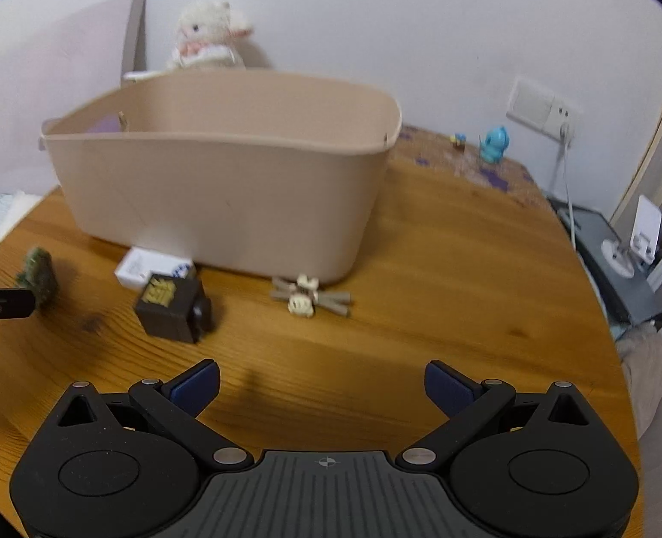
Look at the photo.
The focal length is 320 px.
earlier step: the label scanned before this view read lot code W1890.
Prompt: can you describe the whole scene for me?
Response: a wooden table stands against a pale wall, with a large beige plastic bin on it and a white plush toy behind. a small white box, a dark cube-like item and a little grey and white bow-shaped thing lie in front of the bin, and a small blue figurine sits near the far edge. the dark gripper fingers are at the bottom, and a white cable hangs from a wall socket on the right.

Prompt: depth of the blue figurine at (494, 144)
Response: 0.505 meters

Prompt: Please tell me the depth of point (323, 379) as seen from the camera.
Response: 0.197 meters

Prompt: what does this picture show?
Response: a robot gripper is open over a wooden table that has a big beige bin and a few small objects on it.

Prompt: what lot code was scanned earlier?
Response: W1890

Prompt: What's the camera depth reading for the dark brown cube at (172, 307)?
Response: 0.182 meters

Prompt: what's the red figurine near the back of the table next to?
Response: the figurine there is blue, not red, and it's next to a smaller figure.

